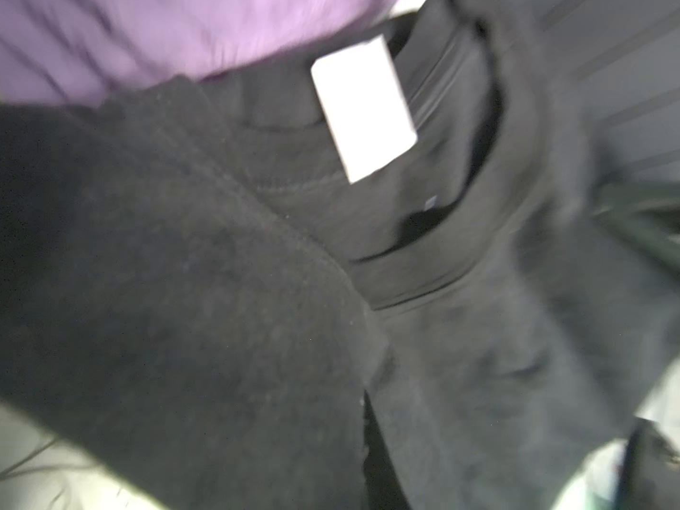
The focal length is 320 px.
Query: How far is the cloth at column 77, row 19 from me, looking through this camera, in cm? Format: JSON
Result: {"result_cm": 12.0}
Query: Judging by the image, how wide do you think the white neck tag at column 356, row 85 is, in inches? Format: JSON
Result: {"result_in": 1.4}
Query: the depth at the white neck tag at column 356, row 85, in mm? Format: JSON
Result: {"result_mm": 136}
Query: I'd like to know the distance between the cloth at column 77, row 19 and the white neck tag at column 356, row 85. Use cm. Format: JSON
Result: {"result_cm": 10.8}
